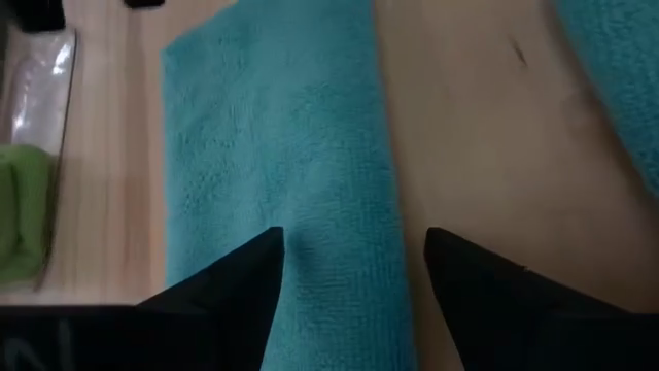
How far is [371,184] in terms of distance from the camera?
11.6 centimetres

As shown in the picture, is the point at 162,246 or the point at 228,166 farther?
the point at 162,246

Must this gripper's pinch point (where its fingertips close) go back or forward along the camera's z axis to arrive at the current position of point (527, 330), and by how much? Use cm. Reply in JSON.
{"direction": "back", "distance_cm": 4.7}

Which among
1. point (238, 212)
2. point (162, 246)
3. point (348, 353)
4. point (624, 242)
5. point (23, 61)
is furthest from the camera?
point (23, 61)

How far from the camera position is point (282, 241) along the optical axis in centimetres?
10.6

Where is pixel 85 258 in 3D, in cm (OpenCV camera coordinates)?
(-16.5, 4.6, 22.0)

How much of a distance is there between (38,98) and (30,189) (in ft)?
0.374

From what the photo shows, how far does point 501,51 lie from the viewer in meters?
0.107

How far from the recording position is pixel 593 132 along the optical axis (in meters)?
0.092

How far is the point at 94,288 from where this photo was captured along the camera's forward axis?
21.0cm

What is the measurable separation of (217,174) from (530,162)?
120 millimetres

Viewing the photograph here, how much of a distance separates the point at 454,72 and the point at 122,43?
24.1 cm

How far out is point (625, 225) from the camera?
0.085 meters

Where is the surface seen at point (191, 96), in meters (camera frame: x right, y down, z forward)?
(-0.069, -0.045, 0.161)

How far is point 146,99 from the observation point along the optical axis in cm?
21.1

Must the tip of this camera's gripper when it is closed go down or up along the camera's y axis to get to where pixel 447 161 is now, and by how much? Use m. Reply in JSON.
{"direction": "up", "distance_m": 0.028}

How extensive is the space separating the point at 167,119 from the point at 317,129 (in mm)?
87

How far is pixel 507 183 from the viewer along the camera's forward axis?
0.101m

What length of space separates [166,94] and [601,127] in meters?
0.180

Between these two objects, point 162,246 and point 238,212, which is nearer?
point 238,212

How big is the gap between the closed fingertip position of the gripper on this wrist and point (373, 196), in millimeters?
18

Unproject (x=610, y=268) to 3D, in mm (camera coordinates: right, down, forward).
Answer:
(72, 21, 86)

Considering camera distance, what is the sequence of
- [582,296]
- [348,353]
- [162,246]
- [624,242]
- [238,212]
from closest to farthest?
[582,296]
[624,242]
[348,353]
[238,212]
[162,246]

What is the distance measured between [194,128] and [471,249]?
13.2cm

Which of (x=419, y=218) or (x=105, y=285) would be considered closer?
(x=419, y=218)

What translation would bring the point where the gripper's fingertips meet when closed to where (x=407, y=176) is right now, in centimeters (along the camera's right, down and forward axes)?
(1.6, -2.3, 0.8)

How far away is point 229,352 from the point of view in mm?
63
